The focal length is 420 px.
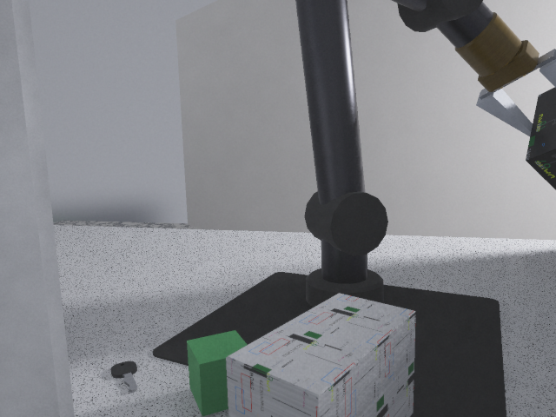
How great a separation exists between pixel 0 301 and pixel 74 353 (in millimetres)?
234

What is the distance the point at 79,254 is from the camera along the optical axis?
2.796 ft

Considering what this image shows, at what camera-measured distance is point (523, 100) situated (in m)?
2.365

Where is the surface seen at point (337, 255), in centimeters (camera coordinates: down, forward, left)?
(5.9, 52.0, -7.4)

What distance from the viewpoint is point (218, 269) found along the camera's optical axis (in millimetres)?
721

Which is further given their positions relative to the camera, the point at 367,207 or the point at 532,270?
the point at 532,270

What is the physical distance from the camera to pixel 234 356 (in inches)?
9.89

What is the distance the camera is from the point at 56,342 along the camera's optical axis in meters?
0.261

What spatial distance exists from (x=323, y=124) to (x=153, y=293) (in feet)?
1.143

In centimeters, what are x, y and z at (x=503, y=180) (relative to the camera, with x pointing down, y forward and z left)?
(-16.9, 249.5, -135.0)

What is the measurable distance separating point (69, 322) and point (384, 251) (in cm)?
55.5

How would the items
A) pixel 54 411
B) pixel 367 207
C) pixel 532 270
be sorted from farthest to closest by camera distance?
pixel 532 270 → pixel 367 207 → pixel 54 411

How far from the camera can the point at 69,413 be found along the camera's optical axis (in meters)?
0.270

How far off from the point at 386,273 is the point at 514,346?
260 mm

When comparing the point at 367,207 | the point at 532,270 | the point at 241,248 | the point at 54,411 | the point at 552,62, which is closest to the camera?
the point at 54,411

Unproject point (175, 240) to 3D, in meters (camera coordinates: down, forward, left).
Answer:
(0.073, 0.956, 0.234)

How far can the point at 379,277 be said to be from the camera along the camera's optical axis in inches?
21.39

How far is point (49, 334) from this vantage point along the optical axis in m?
0.254

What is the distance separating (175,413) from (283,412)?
0.486ft

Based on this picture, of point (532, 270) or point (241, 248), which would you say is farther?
point (241, 248)

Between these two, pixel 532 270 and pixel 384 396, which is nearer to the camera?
pixel 384 396

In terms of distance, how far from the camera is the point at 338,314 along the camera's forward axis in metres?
0.310

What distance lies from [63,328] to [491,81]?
61.7 cm
